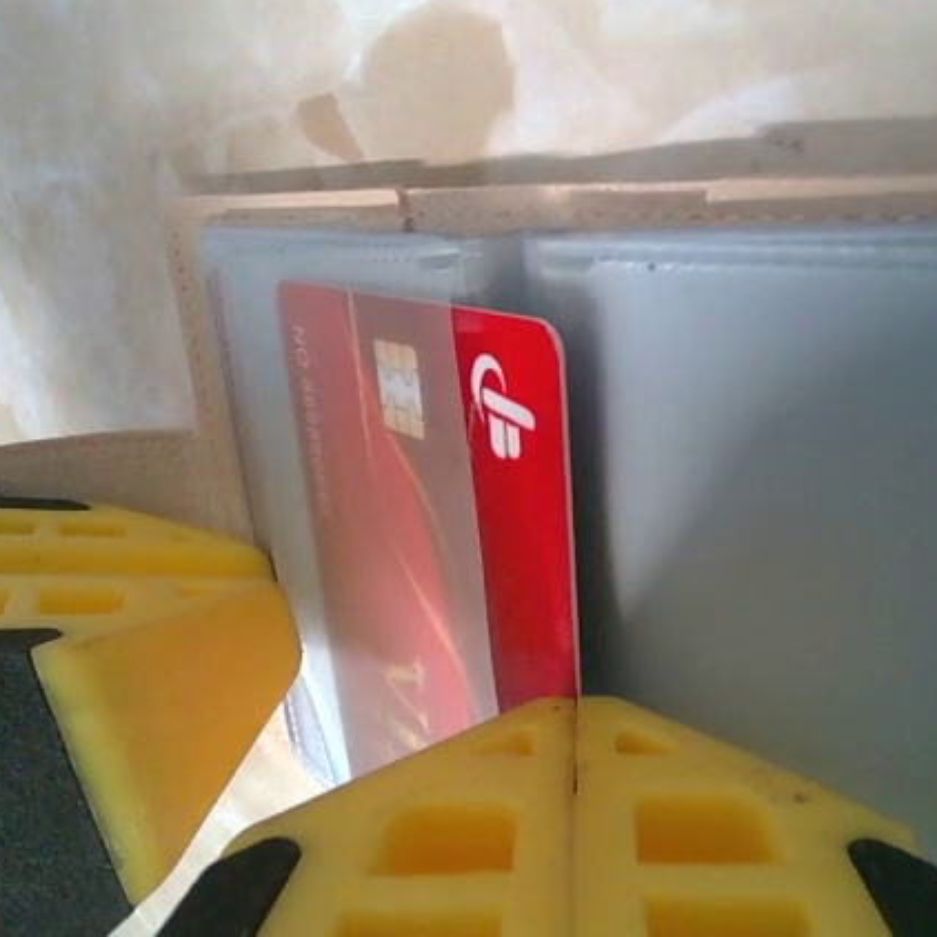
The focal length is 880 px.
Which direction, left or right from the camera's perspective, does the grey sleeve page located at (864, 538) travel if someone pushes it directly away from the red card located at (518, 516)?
right

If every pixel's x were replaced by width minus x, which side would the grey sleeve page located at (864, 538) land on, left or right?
left

